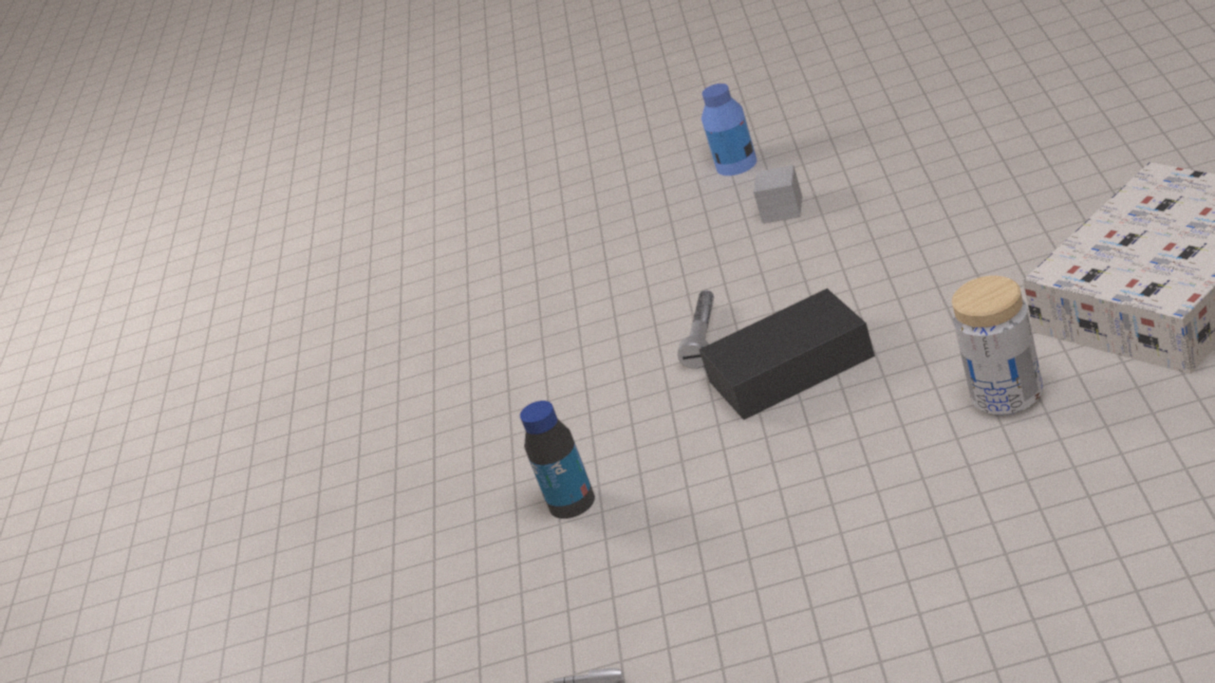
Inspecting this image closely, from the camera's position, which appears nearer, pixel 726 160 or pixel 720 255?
pixel 720 255

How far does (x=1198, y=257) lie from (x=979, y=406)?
0.22m

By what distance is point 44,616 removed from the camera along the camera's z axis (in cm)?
171.7

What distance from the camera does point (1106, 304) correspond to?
1544 millimetres

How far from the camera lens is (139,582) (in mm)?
1716

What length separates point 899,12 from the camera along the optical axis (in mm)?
2240

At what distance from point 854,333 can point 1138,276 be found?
9.90 inches

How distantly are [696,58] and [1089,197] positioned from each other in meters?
0.67

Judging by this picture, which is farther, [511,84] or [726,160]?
[511,84]

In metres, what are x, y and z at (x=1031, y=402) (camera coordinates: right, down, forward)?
(0.355, 0.051, 1.538)

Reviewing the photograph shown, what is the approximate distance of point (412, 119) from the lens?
7.877 ft

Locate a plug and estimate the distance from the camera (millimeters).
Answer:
[595,676], 1414 millimeters

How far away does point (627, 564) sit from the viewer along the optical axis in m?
1.53

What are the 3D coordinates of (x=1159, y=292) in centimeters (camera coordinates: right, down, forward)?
(45.9, -4.1, 152.7)

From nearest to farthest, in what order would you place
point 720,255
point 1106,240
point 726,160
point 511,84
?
1. point 1106,240
2. point 720,255
3. point 726,160
4. point 511,84

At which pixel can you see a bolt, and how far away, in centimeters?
(697, 332), 174.7 centimeters

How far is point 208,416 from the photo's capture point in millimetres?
1929

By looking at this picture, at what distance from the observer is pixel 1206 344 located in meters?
1.53

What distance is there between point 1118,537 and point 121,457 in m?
1.04
